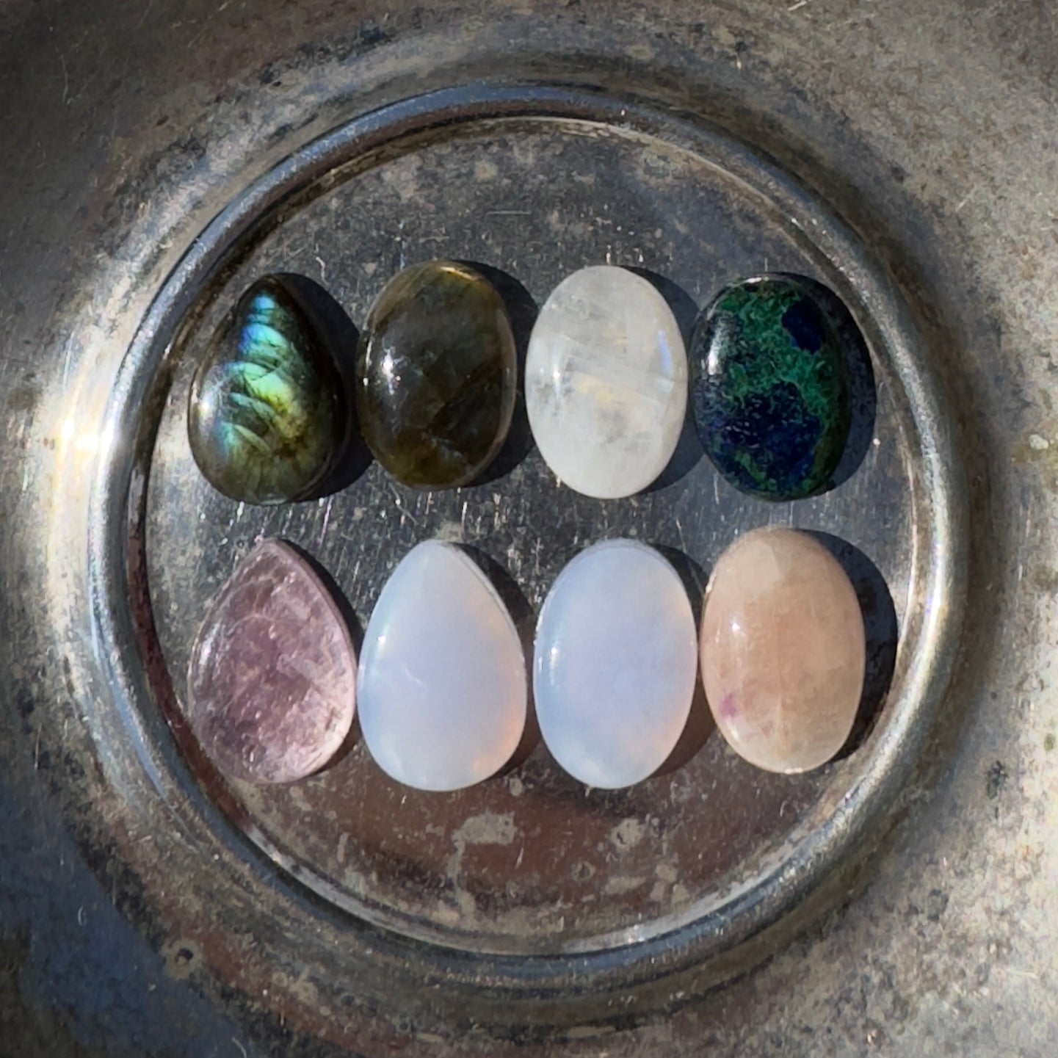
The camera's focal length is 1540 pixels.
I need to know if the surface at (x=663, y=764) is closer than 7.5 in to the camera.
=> Yes
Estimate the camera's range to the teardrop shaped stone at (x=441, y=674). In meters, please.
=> 0.110 m
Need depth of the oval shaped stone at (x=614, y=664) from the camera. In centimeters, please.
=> 11.0 cm
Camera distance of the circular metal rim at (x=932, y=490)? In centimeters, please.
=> 11.4 cm
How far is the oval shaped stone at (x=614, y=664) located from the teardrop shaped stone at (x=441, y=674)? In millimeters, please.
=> 12 mm
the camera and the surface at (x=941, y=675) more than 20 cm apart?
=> No
